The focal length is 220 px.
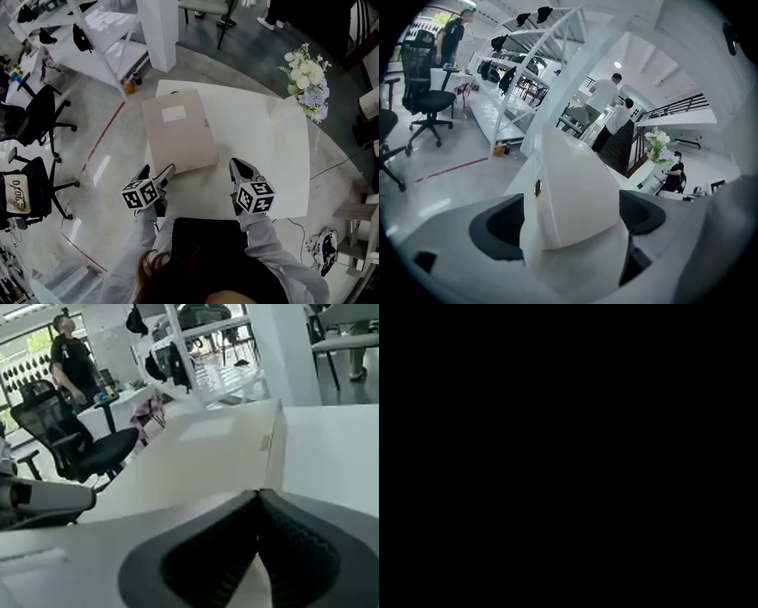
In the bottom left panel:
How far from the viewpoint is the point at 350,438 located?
285 mm

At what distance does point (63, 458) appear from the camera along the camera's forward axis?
1.50 metres

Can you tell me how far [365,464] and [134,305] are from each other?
1908 mm

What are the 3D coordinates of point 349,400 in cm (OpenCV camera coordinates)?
(108.9, -32.8, 121.8)

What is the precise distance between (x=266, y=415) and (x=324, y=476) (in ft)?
0.47

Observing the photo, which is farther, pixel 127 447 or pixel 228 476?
pixel 127 447

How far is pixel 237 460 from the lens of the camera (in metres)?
0.28

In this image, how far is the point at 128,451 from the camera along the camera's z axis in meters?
1.62

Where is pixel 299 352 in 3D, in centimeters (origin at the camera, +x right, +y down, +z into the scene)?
(58.2, -54.2, 98.7)

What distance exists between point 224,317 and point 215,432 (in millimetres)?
1494

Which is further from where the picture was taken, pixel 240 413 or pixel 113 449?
pixel 113 449

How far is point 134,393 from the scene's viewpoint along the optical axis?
213.0 centimetres

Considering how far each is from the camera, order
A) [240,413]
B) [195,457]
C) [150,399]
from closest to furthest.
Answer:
[195,457]
[240,413]
[150,399]

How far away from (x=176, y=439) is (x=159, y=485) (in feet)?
0.39

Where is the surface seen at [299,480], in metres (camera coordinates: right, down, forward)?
(0.143, 0.040, 0.277)

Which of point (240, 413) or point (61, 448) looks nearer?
point (240, 413)

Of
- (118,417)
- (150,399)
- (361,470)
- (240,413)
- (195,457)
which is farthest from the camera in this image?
(150,399)

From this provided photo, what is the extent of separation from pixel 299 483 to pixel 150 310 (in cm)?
220.0

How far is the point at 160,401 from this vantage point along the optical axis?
8.385 feet

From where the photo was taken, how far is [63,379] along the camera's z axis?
2.06m

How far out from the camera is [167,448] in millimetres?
382

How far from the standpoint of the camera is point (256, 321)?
3.260ft

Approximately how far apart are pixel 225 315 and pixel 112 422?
127.9cm
